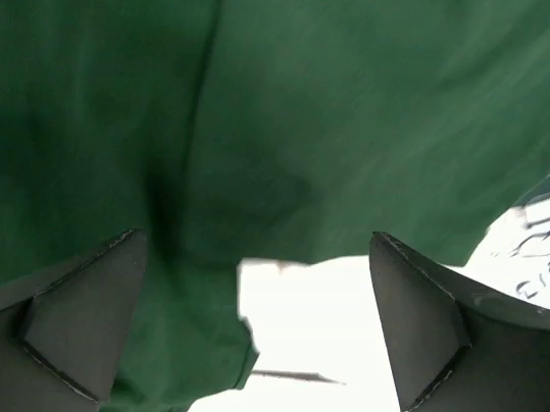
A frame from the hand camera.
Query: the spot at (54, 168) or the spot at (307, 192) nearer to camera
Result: the spot at (54, 168)
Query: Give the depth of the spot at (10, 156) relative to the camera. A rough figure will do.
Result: 15 cm
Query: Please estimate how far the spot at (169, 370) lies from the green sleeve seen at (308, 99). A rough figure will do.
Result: 17 cm
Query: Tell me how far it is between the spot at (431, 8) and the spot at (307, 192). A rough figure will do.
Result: 9 cm
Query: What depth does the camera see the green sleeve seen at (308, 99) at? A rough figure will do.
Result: 16 cm
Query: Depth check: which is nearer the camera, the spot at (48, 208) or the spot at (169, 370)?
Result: the spot at (48, 208)
